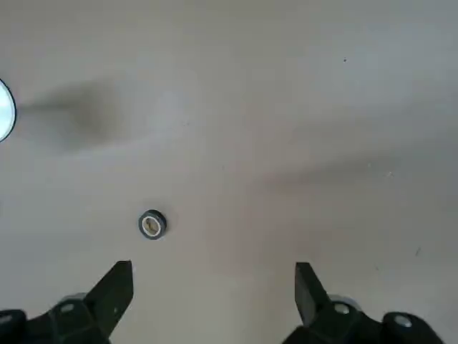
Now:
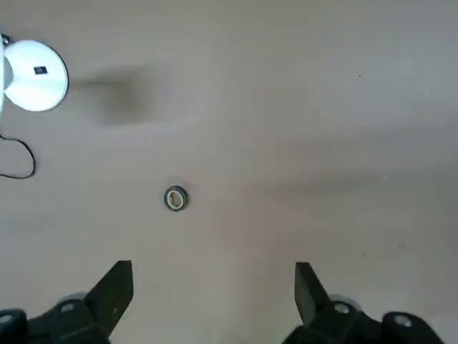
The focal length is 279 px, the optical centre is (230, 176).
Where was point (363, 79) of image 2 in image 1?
[349, 64]
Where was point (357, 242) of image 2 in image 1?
[364, 251]
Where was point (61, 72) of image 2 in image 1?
[5, 98]
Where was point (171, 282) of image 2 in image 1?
[160, 316]
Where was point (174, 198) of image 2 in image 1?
[151, 224]
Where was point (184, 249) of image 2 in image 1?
[170, 279]
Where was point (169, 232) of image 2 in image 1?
[151, 262]
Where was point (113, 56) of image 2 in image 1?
[61, 73]
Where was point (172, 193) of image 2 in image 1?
[147, 219]
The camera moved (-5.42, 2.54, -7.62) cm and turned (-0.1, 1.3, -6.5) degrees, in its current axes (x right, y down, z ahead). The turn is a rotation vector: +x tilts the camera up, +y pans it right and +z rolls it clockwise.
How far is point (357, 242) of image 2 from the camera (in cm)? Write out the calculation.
In image 1: (364, 251)
Lens distortion: small
Without the rotation = (364, 251) rotated by (0.1, -1.3, 6.5) degrees = (347, 264)
Parallax in y = 264 - 242 = 22 px
Pixels from centre = 264 - 176 = 88 px
Depth = (focal length * move down - pixels from centre * move ahead) / parallax = (279 * 2.54 - 88 * (-7.62)) / 22 = (708.66 - (-670.56)) / 22 = 1379.22 / 22 = 62.7 cm
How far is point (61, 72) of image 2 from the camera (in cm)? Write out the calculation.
In image 1: (5, 98)
Lens distortion: small
Without the rotation = (5, 98) rotated by (0.1, -1.3, 6.5) degrees = (5, 70)
Parallax in x = 5 - 61 = -56 px
Pixels from centre = 5 - 230 = -225 px
Depth = (focal length * move right - pixels from centre * move ahead) / parallax = (279 * (-5.42) - (-225) * (-7.62)) / (-56) = (-1512.18 - 1714.5) / (-56) = -3226.68 / (-56) = 57.6 cm
